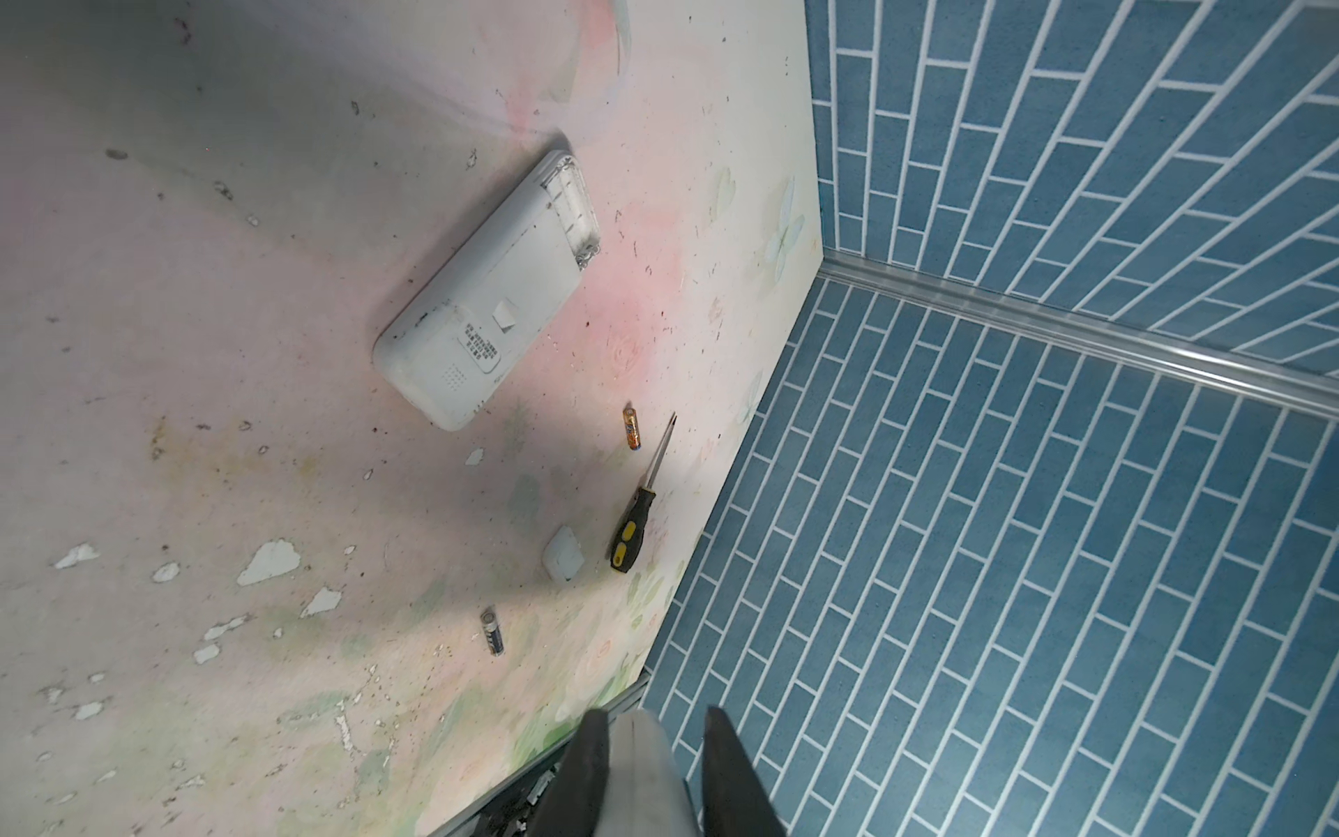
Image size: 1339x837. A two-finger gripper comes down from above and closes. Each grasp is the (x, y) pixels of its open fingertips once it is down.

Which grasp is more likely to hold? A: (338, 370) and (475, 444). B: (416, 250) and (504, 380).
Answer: B

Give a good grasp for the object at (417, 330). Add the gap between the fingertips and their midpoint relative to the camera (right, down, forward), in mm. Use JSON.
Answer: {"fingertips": [[450, 197], [527, 361]], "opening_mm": 90, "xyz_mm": [-76, -75, 228]}

